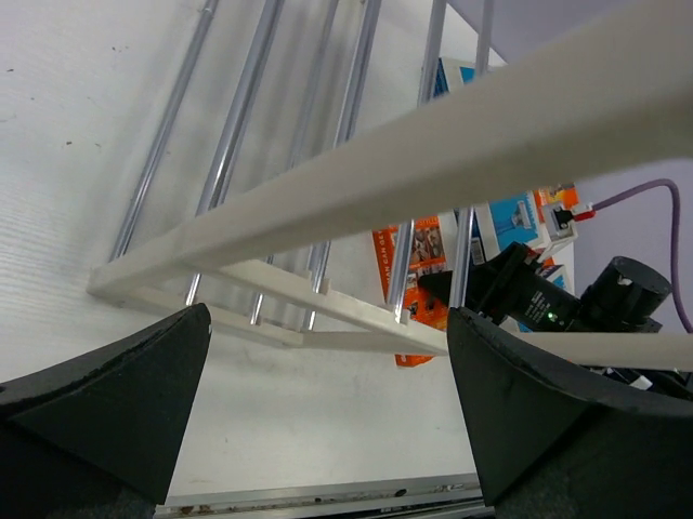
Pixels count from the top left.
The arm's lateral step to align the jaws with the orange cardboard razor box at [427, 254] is 0.105 metres to the right.
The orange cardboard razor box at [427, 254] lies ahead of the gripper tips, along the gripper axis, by 0.268 metres.
